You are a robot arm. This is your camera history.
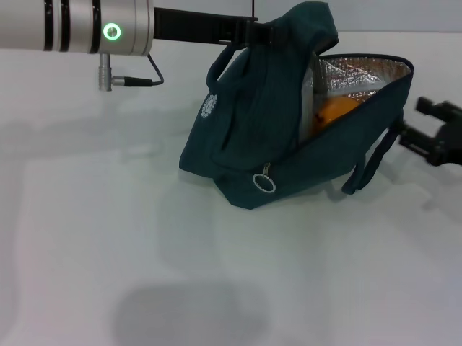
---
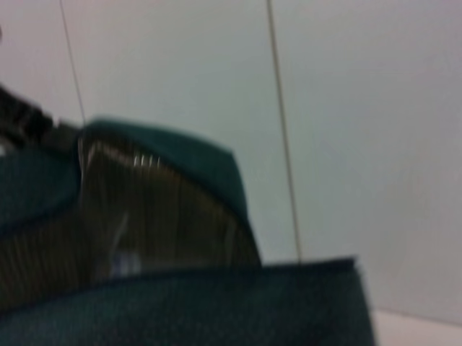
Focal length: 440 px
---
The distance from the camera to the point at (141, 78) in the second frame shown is 529 mm.
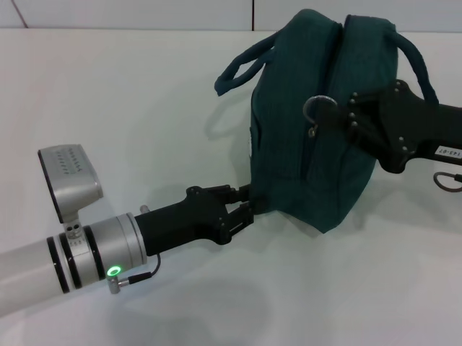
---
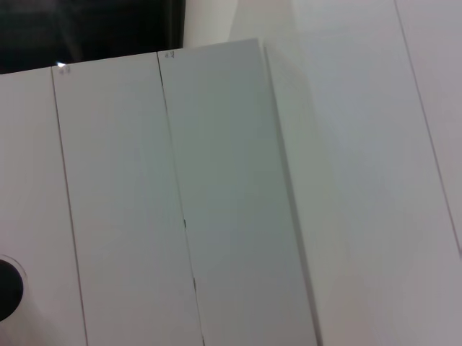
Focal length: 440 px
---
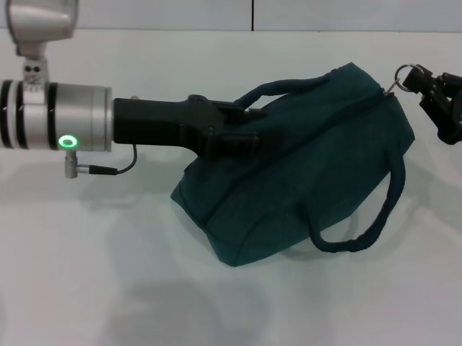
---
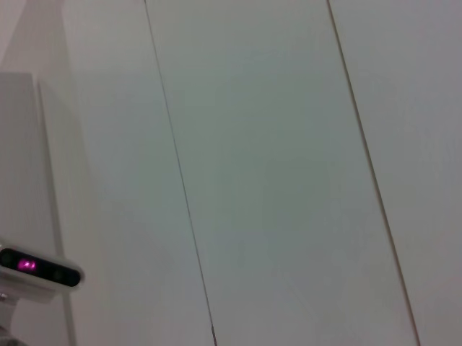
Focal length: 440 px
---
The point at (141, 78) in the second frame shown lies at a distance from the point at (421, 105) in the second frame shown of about 323 mm.
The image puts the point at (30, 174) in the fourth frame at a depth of 1354 mm.
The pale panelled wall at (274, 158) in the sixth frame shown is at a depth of 548 mm.
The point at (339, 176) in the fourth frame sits 955 mm from the camera.
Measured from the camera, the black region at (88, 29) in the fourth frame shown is 4175 mm away.
